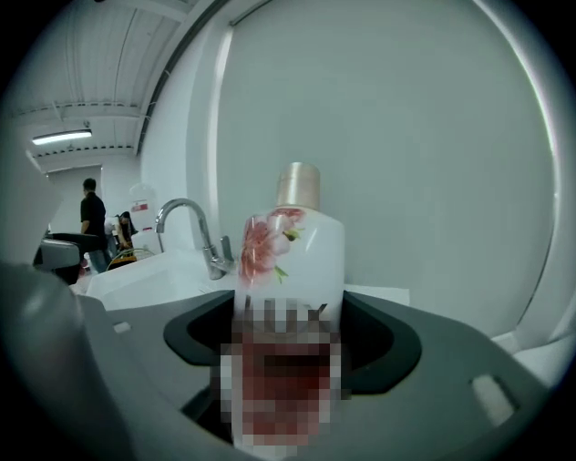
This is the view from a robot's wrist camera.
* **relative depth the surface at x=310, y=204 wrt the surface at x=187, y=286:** -34.6cm
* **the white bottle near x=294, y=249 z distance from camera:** 6.8cm
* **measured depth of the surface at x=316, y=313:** 6.2cm
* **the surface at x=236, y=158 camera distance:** 54.2cm
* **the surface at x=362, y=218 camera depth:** 34.6cm
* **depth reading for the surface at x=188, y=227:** 57.1cm
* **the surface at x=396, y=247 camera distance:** 31.1cm
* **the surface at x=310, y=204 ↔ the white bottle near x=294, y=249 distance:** 2.9cm
